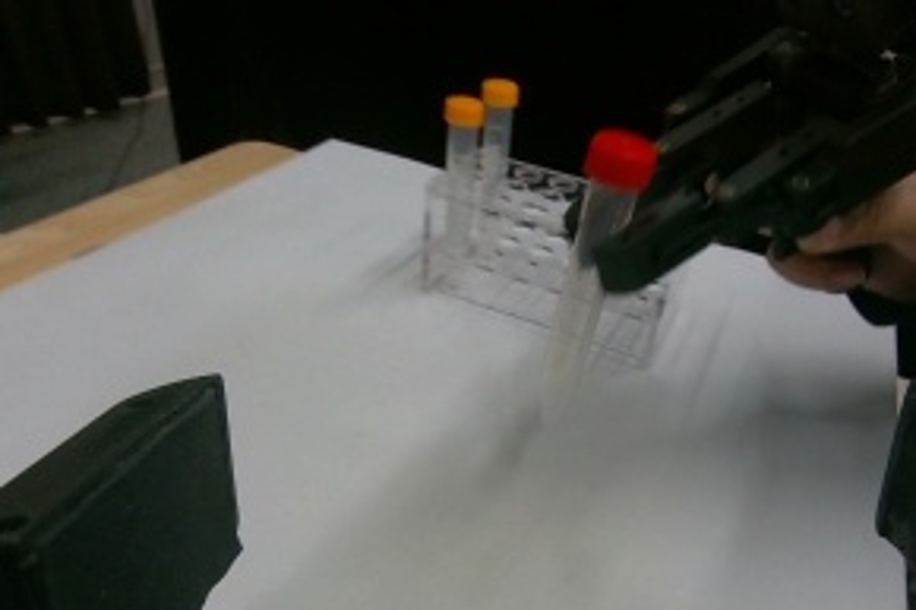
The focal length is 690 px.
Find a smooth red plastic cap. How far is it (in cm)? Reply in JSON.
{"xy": [620, 156], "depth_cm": 21.1}
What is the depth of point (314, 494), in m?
0.30
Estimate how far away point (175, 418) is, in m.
0.08
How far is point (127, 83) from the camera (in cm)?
232.5
